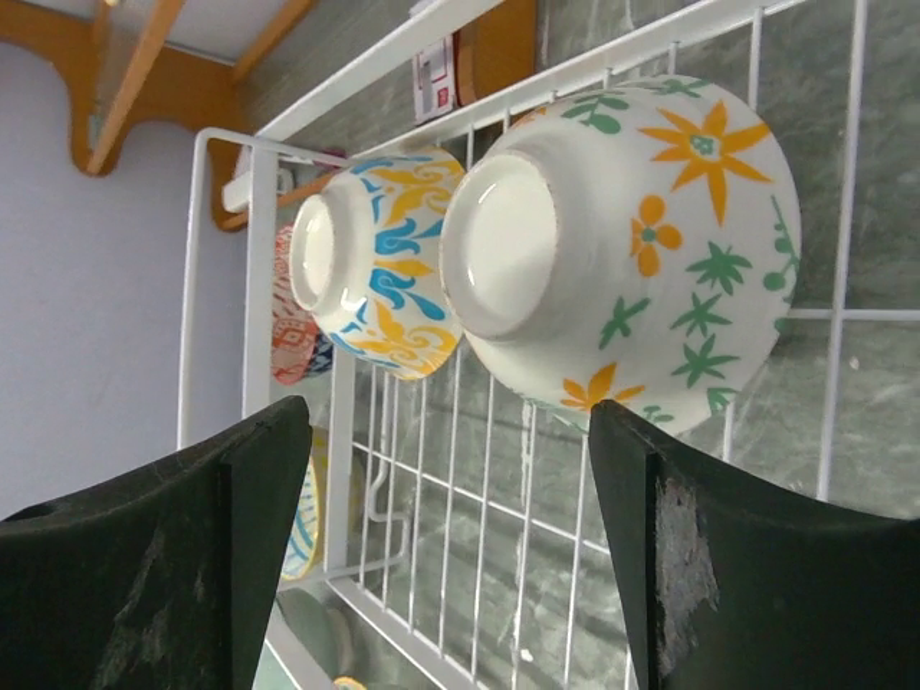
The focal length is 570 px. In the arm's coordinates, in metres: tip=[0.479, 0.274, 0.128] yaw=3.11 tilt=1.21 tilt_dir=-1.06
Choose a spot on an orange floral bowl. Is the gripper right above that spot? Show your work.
Orange floral bowl: pixel (621, 240)
Going straight down, the gripper lands at: (542, 401)
Gap right in the picture ≈ 0.035 m
Gap up in the picture ≈ 0.040 m
Picture right, in the arm's axes = (cos(yaw), sin(yaw)) = (cos(3.11), sin(3.11)) = (-1.000, 0.032)
Picture up, in the arm's axes = (-sin(yaw), cos(yaw)) = (-0.032, -1.000)
Move = gap right * picture right + gap up * picture up = 0.035 * (-1.000, 0.032) + 0.040 * (-0.032, -1.000) = (-0.036, -0.039) m
New position = tip + move = (0.479, 0.274) + (-0.036, -0.039) = (0.443, 0.235) m
Length of the move = sqrt((-0.036)^2 + (-0.039)^2) = 0.053 m
Lined up (within 0.02 m)? 0.053 >= 0.02, so no
